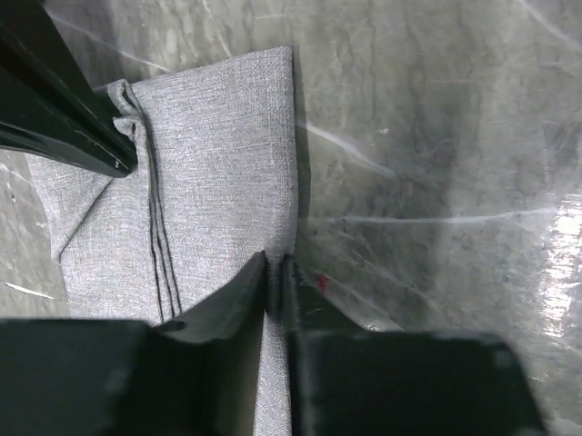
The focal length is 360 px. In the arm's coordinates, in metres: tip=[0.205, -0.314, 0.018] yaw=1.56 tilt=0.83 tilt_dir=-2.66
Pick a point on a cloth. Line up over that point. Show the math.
Cloth: pixel (146, 242)
Going straight down, the gripper lands at: (282, 258)
Offset right in the picture ≈ -0.072 m
Offset up in the picture ≈ 0.000 m
Picture right, in the arm's axes = (cos(yaw), sin(yaw)) = (cos(1.56), sin(1.56)) = (0.011, 1.000)
Picture up, in the arm's axes = (-sin(yaw), cos(yaw)) = (-1.000, 0.011)
Move = offset right × picture right + offset up × picture up = -0.072 × (0.011, 1.000) + 0.000 × (-1.000, 0.011) = (-0.001, -0.072) m
New position = tip + move = (0.205, -0.314) + (-0.001, -0.072) = (0.204, -0.386) m
Length of the move = √((-0.001)² + (-0.072)²) = 0.072 m
Lined up before the move (within 0.02 m)? 0.072 ≥ 0.02, so no
